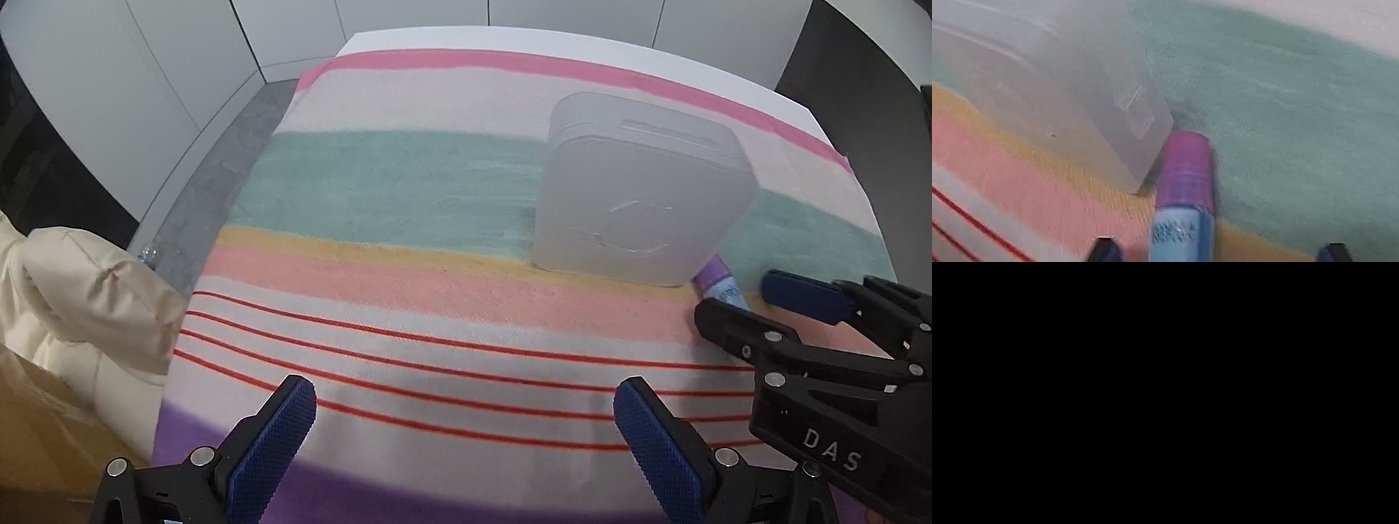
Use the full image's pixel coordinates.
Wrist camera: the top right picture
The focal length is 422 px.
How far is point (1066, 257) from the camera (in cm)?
13.5
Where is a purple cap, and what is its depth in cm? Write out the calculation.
Location: (1187, 168)
Endpoints: (1160, 168), (1211, 173)
Size in the image = √((1211 - 1160)² + (173 - 168)²) = 51 px
True size ≈ 1.6 cm
Depth = focal length × true size / size in the image = 422 × 1.6 / 51 = 13.2 cm
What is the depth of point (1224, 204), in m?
0.138
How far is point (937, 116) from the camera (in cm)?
17.0
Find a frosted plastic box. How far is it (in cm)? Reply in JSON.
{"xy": [1051, 61], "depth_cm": 7.7}
